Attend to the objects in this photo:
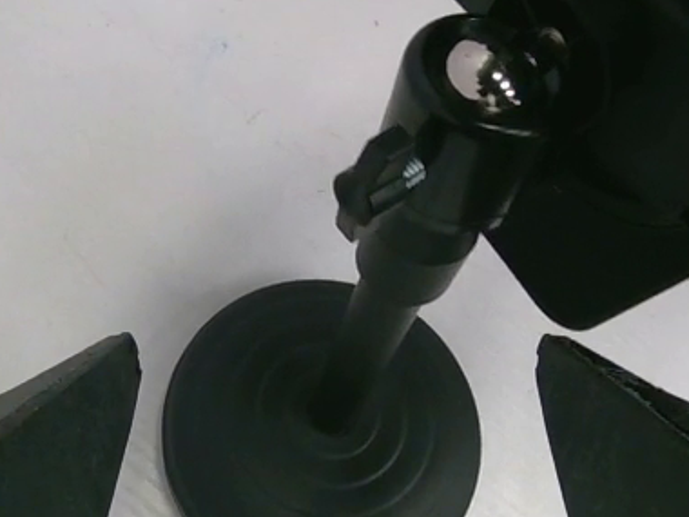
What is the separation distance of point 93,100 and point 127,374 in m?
0.176

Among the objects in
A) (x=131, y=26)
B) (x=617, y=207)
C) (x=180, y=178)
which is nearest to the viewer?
(x=617, y=207)

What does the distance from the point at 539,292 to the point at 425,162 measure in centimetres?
6.2

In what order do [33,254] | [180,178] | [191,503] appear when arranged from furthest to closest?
1. [180,178]
2. [33,254]
3. [191,503]

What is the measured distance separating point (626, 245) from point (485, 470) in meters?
0.154

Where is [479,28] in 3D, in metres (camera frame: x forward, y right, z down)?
(0.115, 0.022, -0.037)

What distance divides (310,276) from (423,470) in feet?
0.289

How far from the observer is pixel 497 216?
0.410 ft

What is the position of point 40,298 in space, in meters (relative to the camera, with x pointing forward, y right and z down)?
(0.251, -0.108, 0.014)

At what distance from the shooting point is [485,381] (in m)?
0.291

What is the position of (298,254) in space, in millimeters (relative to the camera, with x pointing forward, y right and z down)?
(288, -19, -1)

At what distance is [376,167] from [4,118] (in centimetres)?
21.5

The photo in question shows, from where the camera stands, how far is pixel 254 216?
288mm

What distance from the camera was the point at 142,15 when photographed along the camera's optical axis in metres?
0.308

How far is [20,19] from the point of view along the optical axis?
0.952ft

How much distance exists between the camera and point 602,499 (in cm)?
11.1

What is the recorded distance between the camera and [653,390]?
0.109 meters

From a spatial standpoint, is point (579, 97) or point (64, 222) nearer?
point (579, 97)

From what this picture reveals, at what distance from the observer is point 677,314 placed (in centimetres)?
33.5

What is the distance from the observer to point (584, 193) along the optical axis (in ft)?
0.464

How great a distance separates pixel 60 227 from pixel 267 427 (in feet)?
0.352

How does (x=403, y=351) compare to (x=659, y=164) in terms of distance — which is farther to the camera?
(x=403, y=351)

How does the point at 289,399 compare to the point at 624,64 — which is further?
the point at 289,399
